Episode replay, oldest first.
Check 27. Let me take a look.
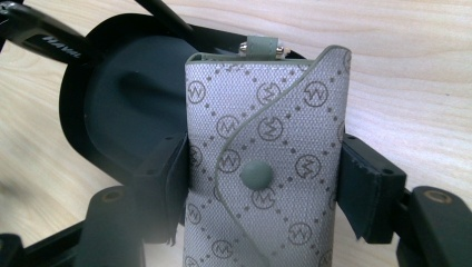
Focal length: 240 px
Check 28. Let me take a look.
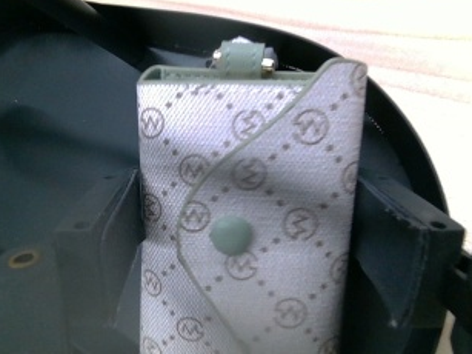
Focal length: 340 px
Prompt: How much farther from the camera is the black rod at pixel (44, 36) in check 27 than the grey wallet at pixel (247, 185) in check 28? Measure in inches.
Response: 4.9 in

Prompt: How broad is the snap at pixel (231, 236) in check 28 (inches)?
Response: ~0.4 in

